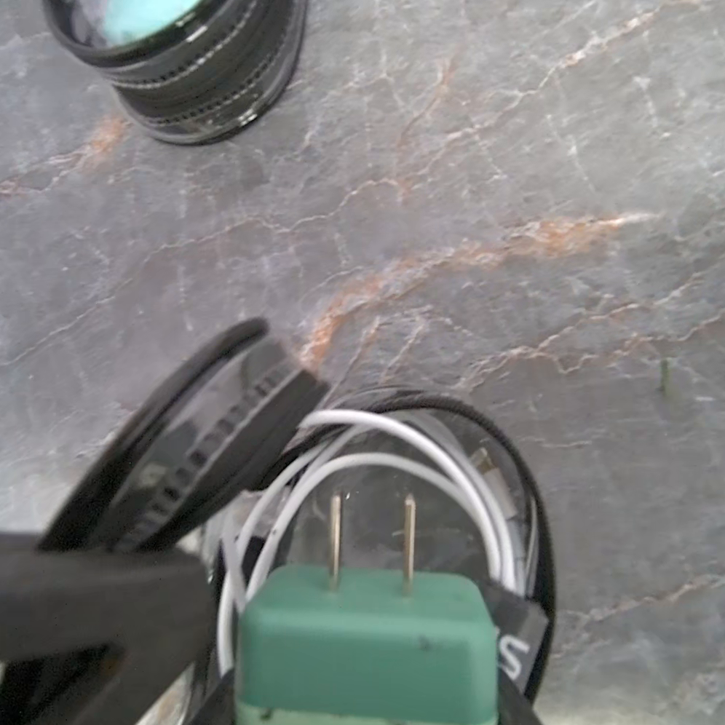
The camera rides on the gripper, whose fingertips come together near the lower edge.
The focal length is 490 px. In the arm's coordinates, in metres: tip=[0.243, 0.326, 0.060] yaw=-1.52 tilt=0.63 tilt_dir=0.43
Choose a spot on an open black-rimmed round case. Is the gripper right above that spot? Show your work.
Open black-rimmed round case: at (527, 525)
Spot straight below the gripper: (362, 700)
Gap right in the picture ≈ 0.034 m
Gap up in the picture ≈ 0.028 m
Picture right, in the arm's axes = (cos(yaw), sin(yaw)) = (cos(-1.52), sin(-1.52)) = (0.051, -0.999)
Picture up, in the arm's axes = (-sin(yaw), cos(yaw)) = (0.999, 0.051)
Move = gap right · picture right + gap up · picture up = 0.034 · (0.051, -0.999) + 0.028 · (0.999, 0.051) = (0.030, -0.033) m
Goal = tip + move = (0.243, 0.326) + (0.030, -0.033) = (0.273, 0.293) m
Length of the move = √(0.030² + (-0.033)²) = 0.045 m
Lined up (within 0.02 m)? 0.045 ≥ 0.02, so no
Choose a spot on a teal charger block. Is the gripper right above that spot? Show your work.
Teal charger block: at (367, 677)
Spot straight below the gripper: (362, 700)
Gap right in the picture ≈ 0.007 m
Gap up in the picture ≈ 0.013 m
Picture right, in the arm's axes = (cos(yaw), sin(yaw)) = (cos(-1.52), sin(-1.52)) = (0.051, -0.999)
Picture up, in the arm's axes = (-sin(yaw), cos(yaw)) = (0.999, 0.051)
Move = gap right · picture right + gap up · picture up = 0.007 · (0.051, -0.999) + 0.013 · (0.999, 0.051) = (0.013, -0.006) m
Goal = tip + move = (0.243, 0.326) + (0.013, -0.006) = (0.256, 0.320) m
Length of the move = √(0.013² + (-0.006)²) = 0.014 m
Lined up (within 0.02 m)? 0.014 < 0.02, so yes
